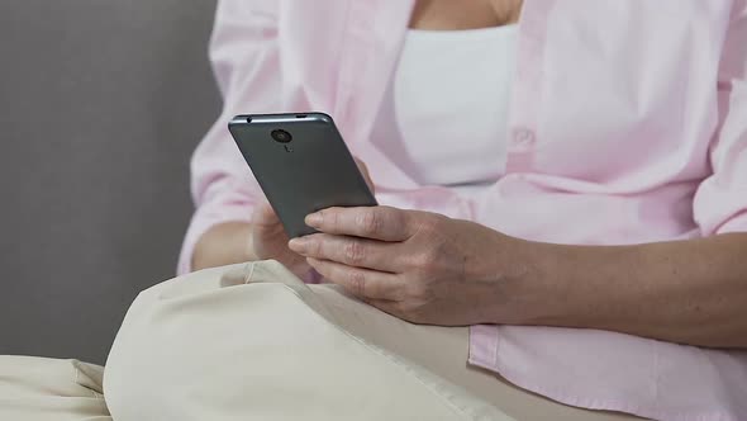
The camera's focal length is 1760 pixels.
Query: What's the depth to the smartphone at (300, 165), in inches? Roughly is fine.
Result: Approx. 48 inches
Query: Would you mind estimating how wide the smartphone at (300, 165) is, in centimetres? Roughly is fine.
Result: Approx. 7 centimetres
